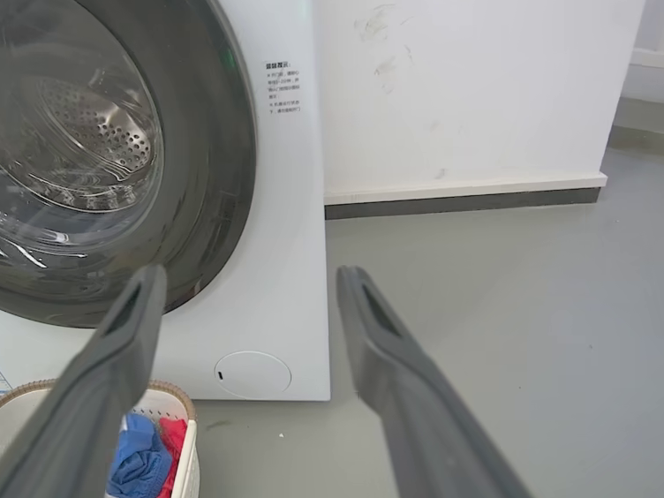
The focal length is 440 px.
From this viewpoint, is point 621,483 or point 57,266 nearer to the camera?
point 57,266

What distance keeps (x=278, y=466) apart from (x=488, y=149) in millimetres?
856

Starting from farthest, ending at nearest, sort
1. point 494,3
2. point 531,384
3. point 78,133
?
point 494,3 > point 531,384 > point 78,133

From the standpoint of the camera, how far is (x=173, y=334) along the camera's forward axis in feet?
1.907

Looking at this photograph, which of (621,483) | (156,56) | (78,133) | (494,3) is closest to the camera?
(156,56)

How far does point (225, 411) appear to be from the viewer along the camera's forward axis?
0.689m

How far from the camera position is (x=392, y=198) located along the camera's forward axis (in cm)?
115.5

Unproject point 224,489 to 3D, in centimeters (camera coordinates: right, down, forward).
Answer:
(-14.9, 33.9, 58.6)

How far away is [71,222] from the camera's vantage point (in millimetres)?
516

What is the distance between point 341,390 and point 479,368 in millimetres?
234

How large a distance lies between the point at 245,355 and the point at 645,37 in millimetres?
1534

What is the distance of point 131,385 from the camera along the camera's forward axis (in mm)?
79

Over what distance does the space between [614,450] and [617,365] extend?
168 millimetres

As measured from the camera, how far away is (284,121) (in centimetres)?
42.6

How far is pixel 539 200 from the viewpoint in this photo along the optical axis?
1194 mm

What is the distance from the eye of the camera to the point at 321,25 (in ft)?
3.067

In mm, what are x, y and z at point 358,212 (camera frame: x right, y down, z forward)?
(64, -96, 1179)

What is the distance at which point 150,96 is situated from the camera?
0.388 meters

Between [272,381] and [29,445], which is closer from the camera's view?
[29,445]

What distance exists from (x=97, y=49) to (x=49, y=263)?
0.880ft

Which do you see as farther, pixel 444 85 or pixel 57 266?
pixel 444 85

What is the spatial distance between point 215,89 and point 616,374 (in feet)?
2.476

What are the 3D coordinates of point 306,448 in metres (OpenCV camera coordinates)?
(-0.038, 0.296, 0.643)
